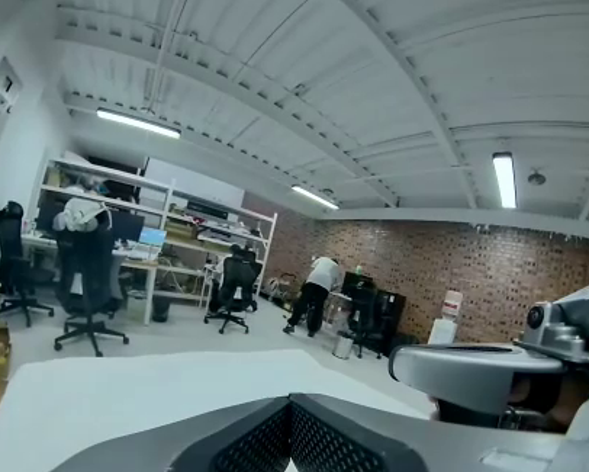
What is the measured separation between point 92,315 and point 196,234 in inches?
86.85

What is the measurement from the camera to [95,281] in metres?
1.250

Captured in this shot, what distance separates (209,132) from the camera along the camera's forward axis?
3320mm

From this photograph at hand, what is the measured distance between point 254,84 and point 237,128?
1.006 m

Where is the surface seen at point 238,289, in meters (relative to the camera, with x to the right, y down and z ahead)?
(-0.711, 0.673, 2.660)

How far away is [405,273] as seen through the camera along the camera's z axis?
3.621m

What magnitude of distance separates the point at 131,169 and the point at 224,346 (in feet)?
15.176

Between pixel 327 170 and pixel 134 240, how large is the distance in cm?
320.5

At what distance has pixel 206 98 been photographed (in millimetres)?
2494

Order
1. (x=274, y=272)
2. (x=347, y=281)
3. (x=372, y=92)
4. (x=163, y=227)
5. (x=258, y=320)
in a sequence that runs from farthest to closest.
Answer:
(x=274, y=272)
(x=347, y=281)
(x=258, y=320)
(x=163, y=227)
(x=372, y=92)

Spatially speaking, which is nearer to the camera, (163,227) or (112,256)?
(112,256)

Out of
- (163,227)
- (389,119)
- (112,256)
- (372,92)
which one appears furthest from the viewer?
(163,227)

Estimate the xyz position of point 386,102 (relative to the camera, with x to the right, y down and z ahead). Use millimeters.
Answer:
(912, -1354, 2034)

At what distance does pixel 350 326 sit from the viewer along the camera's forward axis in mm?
3033

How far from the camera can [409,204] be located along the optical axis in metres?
4.091

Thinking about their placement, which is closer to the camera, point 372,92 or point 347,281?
point 372,92

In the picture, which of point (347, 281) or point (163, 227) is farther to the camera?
point (347, 281)

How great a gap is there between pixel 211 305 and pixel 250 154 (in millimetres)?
2687

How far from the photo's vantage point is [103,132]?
2805 millimetres

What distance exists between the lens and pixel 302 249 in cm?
579.9

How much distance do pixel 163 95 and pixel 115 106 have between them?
3.118 feet

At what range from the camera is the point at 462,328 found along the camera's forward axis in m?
2.648

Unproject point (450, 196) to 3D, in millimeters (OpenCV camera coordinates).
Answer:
(2609, -748, 3362)
